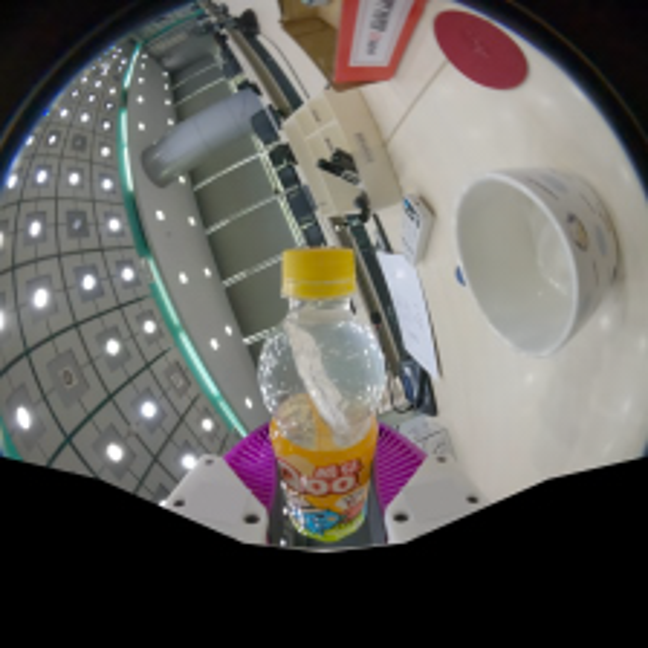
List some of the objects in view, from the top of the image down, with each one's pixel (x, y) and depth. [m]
- small white box: [418, 221]; 0.290 m
- white paper sheet: [412, 313]; 0.558 m

